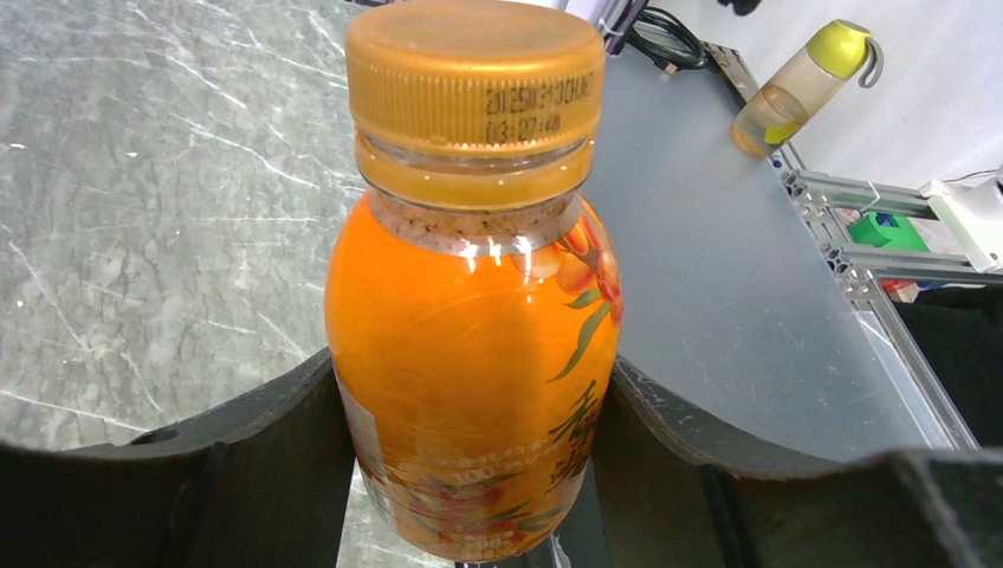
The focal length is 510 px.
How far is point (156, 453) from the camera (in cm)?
6.1
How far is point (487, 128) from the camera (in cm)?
6.8
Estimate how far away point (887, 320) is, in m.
0.606
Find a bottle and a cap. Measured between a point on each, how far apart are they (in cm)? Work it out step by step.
Bottle: pixel (474, 302), depth ≈ 8.2 cm
Cap: pixel (474, 71), depth ≈ 6.4 cm
Gap across the image ≈ 2.9 cm
Depth gap = 8.2 - 6.4 = 1.8 cm
Total distance = √(gap across the image² + depth gap²) = √(2.9² + 1.8²) = 3.4 cm
